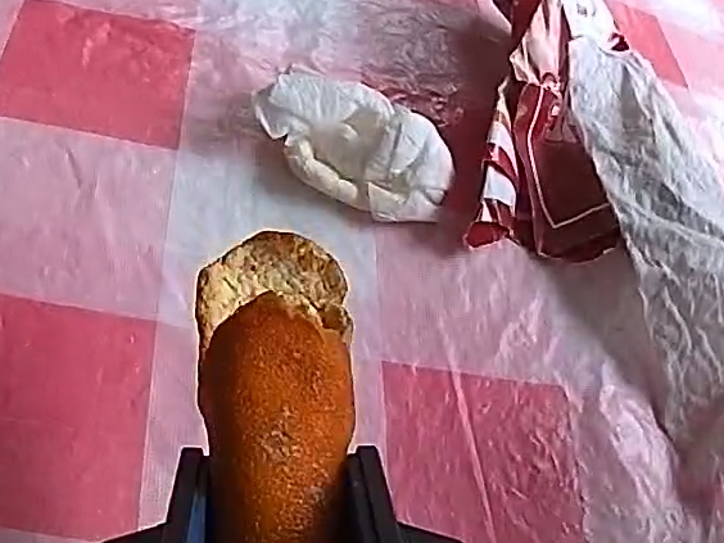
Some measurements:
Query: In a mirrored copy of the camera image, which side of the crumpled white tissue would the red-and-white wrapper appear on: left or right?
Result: Left
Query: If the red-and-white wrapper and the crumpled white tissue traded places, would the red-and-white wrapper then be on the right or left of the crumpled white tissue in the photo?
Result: Left
